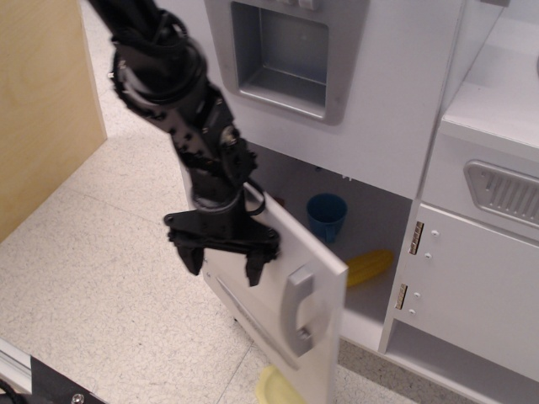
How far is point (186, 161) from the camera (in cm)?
39.0
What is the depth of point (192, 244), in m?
0.463
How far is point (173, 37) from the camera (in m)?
0.259
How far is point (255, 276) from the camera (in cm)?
46.6
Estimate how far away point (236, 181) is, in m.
0.385
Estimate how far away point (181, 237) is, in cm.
45.7
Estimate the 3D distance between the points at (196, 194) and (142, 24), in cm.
18.4
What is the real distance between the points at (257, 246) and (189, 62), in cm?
20.3
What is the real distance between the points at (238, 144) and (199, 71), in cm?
9.4
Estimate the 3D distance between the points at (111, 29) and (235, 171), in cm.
15.6
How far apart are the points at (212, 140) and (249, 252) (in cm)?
14.5
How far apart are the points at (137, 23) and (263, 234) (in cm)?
24.1
